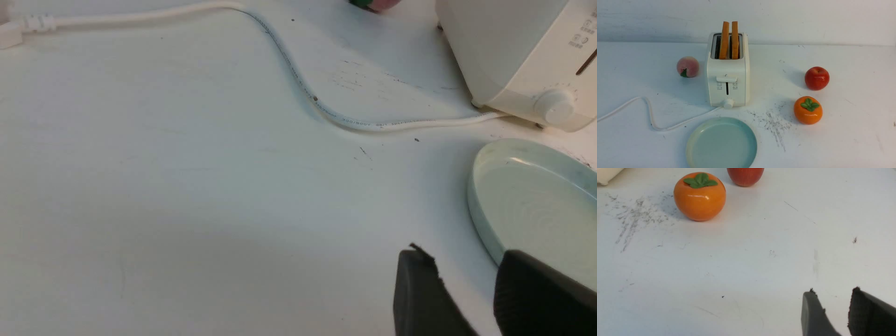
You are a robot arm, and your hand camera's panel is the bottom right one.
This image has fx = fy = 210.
Operator: The persimmon at (x=699, y=198) — depth? Give it in cm.
Robot: ~32.1 cm
Operator: Does the persimmon at (x=699, y=198) fit in 4 cm of space side to side? Return a boolean.
Robot: false
